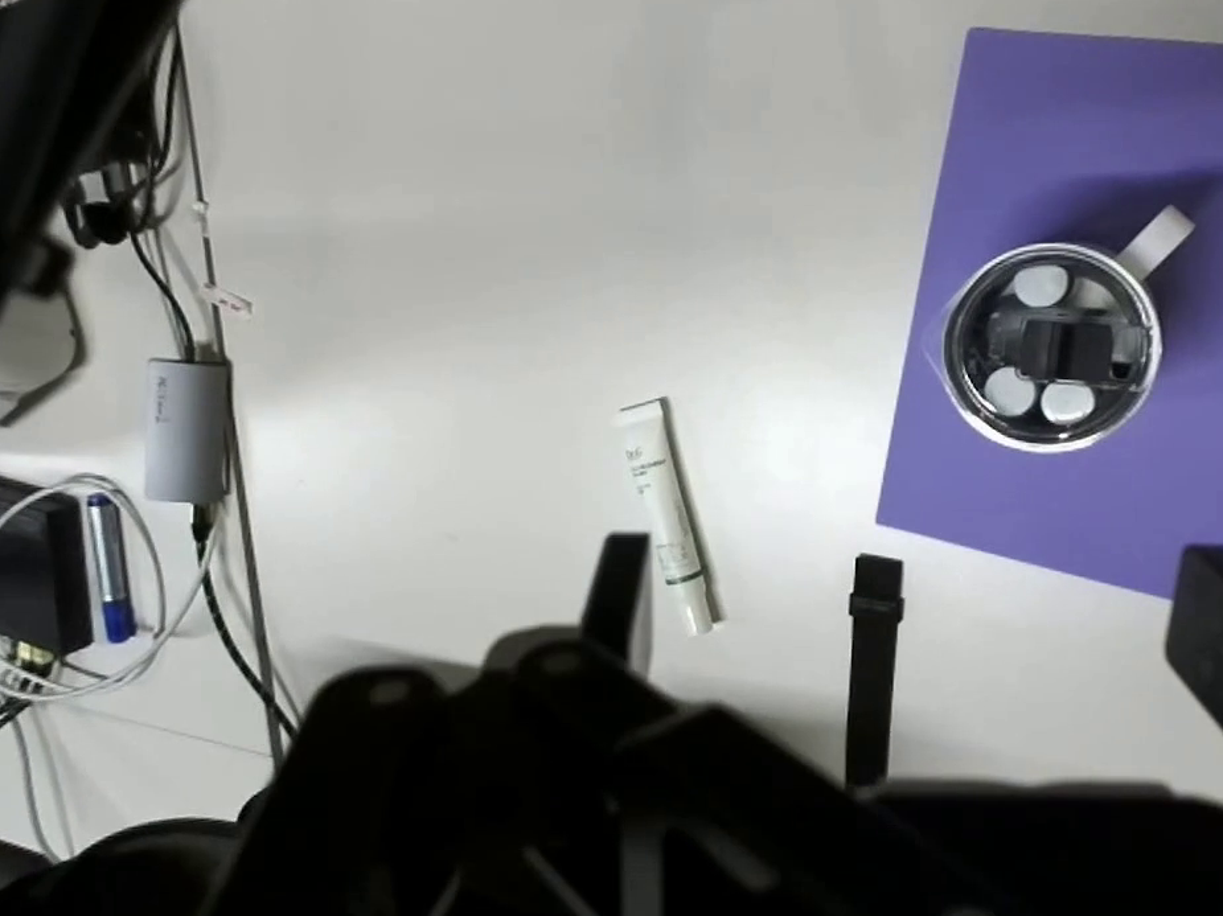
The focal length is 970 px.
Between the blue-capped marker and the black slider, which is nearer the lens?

The black slider, it seems.

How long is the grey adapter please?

Maybe 10.5 cm.

